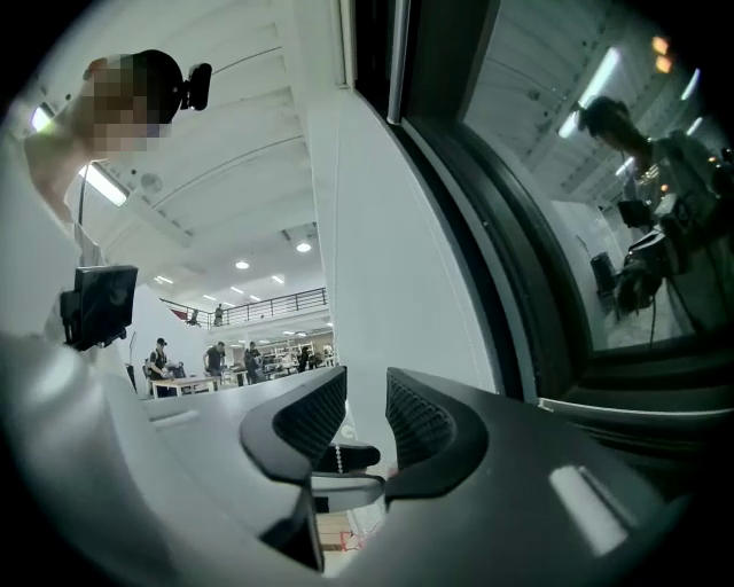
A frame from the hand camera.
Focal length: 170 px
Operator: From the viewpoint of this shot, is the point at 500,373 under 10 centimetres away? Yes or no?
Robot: no
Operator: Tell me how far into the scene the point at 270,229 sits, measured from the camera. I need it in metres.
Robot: The camera is 1.658 metres from the point at 270,229.
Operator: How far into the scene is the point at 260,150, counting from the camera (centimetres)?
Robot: About 104.4 centimetres.
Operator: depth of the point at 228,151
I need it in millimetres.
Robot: It's 932 millimetres away.
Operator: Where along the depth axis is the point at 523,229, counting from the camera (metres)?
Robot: The camera is 0.203 metres from the point at 523,229.
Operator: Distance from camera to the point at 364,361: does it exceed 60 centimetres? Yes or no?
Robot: no
